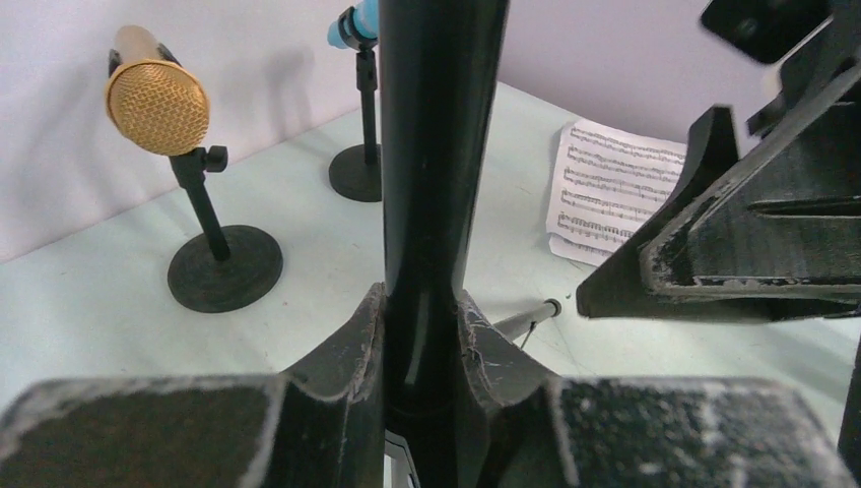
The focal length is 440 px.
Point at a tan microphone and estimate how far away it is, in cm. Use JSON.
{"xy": [156, 101], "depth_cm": 21.9}
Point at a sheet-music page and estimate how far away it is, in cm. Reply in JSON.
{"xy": [617, 170], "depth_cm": 63.0}
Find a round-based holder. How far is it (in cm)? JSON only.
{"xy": [216, 287], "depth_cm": 42.7}
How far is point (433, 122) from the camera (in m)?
0.070
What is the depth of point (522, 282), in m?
0.474
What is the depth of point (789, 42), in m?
0.190
